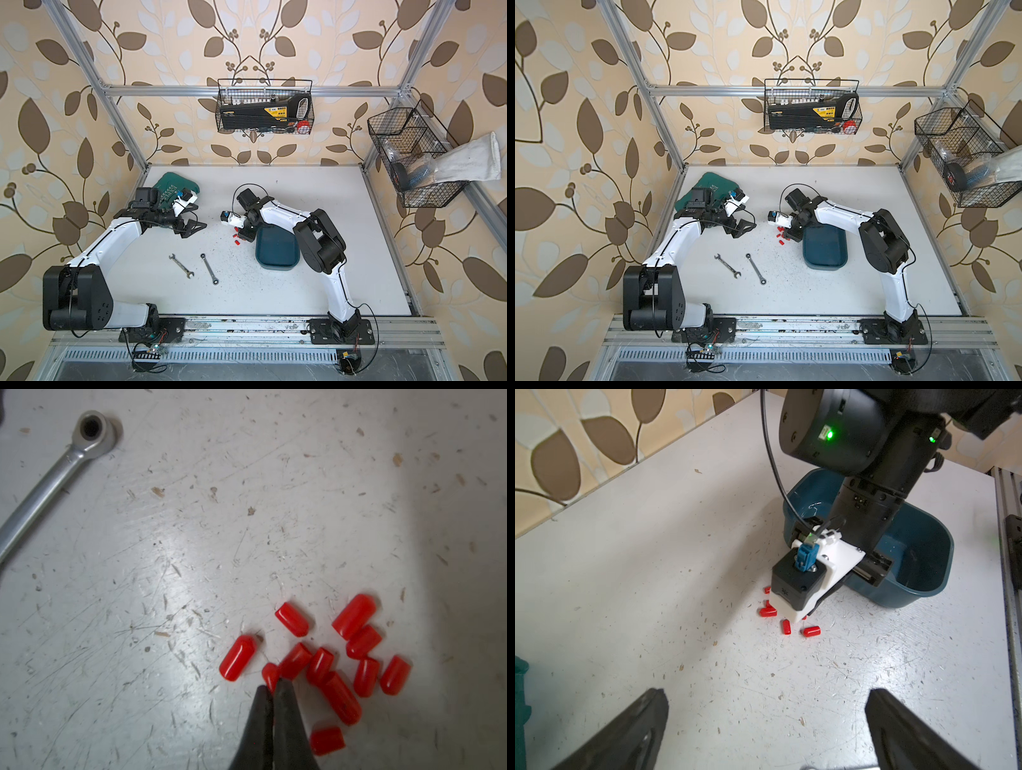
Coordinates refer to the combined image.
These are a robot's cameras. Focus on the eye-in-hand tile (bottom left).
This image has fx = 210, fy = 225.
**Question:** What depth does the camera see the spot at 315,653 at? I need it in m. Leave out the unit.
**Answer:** 0.111

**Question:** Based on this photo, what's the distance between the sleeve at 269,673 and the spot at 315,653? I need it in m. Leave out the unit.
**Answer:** 0.026

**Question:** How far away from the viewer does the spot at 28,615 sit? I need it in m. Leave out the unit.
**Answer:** 0.133

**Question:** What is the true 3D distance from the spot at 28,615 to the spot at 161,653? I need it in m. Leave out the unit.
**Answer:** 0.082

